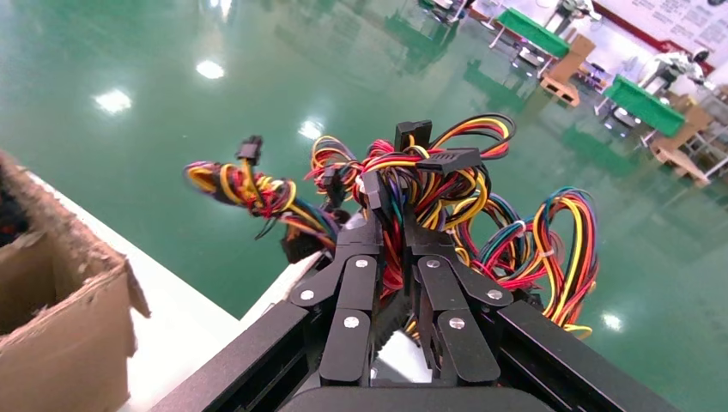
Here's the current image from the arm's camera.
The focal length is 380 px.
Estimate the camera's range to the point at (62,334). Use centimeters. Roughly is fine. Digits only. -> 26
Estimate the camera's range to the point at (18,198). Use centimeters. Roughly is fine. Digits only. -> 30
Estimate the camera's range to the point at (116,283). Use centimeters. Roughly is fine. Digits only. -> 28
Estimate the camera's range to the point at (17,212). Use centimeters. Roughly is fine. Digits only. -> 30
